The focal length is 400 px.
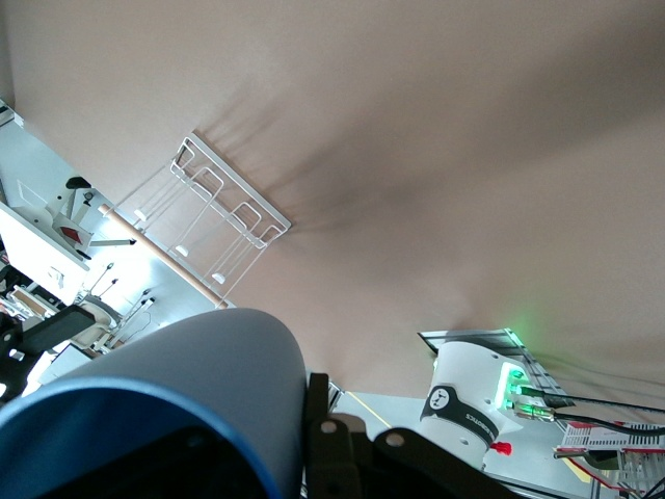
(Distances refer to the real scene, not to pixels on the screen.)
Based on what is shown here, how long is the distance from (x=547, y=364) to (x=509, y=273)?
22.3 cm

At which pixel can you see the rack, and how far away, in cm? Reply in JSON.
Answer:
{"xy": [229, 218], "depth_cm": 78.5}

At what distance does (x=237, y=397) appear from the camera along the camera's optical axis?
99 mm

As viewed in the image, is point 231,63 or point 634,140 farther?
point 231,63

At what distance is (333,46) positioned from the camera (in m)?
0.423

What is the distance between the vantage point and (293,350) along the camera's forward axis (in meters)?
0.160

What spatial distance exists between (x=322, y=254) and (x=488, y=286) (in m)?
0.296

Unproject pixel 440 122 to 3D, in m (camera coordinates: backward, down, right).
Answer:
(-0.427, -0.137, 0.112)

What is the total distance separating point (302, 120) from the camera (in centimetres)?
52.2

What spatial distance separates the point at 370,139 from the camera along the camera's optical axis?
49.1 centimetres

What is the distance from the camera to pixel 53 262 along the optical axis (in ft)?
7.226

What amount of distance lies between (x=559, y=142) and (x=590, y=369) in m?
0.408

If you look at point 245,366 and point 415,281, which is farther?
point 415,281

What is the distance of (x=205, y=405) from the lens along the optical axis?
0.290 feet

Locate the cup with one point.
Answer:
(156,405)

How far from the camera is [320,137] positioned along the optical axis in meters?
0.531

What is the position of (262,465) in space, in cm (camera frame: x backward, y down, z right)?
(-9.2, 4.9, -1.7)

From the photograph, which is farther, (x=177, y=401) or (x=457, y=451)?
(x=457, y=451)

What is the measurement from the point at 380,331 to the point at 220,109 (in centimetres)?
53.5
